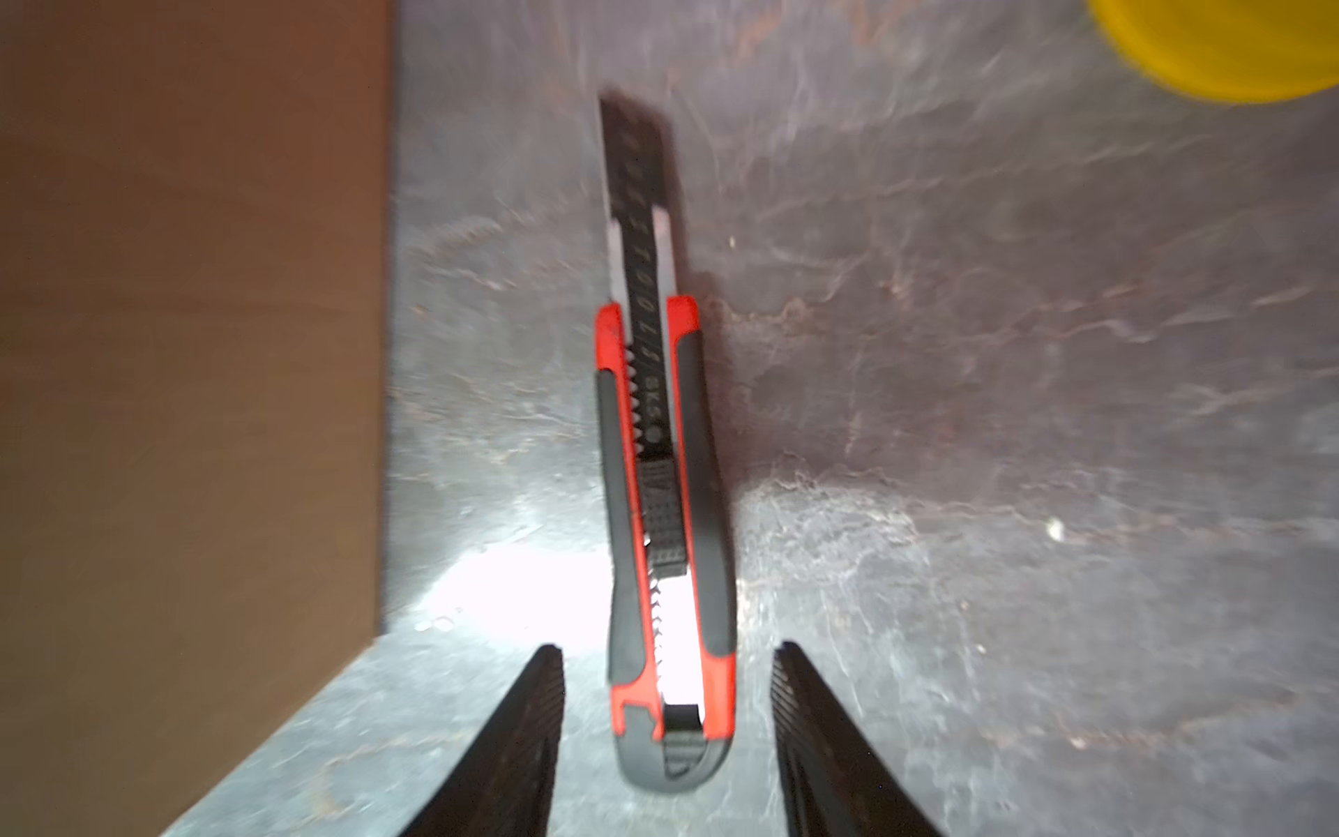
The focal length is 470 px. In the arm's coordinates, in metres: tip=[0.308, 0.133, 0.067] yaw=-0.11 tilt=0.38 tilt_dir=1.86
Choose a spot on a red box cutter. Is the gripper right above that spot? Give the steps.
Red box cutter: at (671, 614)
Where the gripper would land: (678, 573)
Gap right in the picture: about -0.002 m
Gap up in the picture: about -0.013 m
Picture right, in the arm's axes = (cos(yaw), sin(yaw)) = (cos(-0.11), sin(-0.11)) = (0.994, -0.110)
Picture up, in the arm's axes = (-sin(yaw), cos(yaw)) = (0.110, 0.994)
Move = gap right * picture right + gap up * picture up = -0.002 * (0.994, -0.110) + (-0.013) * (0.110, 0.994) = (-0.003, -0.013) m
Target = tip + move = (0.308, 0.133) + (-0.003, -0.013) = (0.305, 0.120) m
Distance to move = sqrt((-0.003)^2 + (-0.013)^2) = 0.013 m
Lined up (within 0.02 m)? 0.013 < 0.02, so yes
